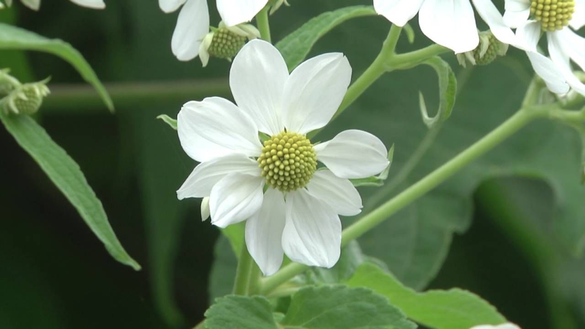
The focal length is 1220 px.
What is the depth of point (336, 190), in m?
0.254
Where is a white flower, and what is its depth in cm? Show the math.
Position in the image: (281, 156)
Edges: (252, 41), (302, 262)
Apparent span = √((302 − 252)² + (262 − 41)²) = 227 px
True span ≈ 4.7 cm
Depth = focal length × true span ÷ apparent span = 1220 × 4.7 ÷ 227 = 25.3 cm
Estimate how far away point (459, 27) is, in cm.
26.1
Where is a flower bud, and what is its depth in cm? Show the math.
Position in the image: (226, 41)
Edges: (199, 54), (256, 28)
Apparent span = √((256 − 199)² + (54 − 28)²) = 63 px
True span ≈ 1.3 cm
Depth = focal length × true span ÷ apparent span = 1220 × 1.3 ÷ 63 = 25.2 cm
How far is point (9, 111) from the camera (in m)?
0.282
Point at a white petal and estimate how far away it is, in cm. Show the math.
Position in the image: (259, 84)
Edges: (252, 39), (268, 133)
Apparent span = √((268 − 252)² + (133 − 39)²) = 95 px
True span ≈ 1.9 cm
Depth = focal length × true span ÷ apparent span = 1220 × 1.9 ÷ 95 = 24.4 cm
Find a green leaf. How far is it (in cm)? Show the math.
Position in the image: (316, 31)
Edges: (282, 54), (369, 6)
Apparent span = √((369 − 282)² + (54 − 6)²) = 99 px
True span ≈ 2.2 cm
Depth = focal length × true span ÷ apparent span = 1220 × 2.2 ÷ 99 = 27.1 cm
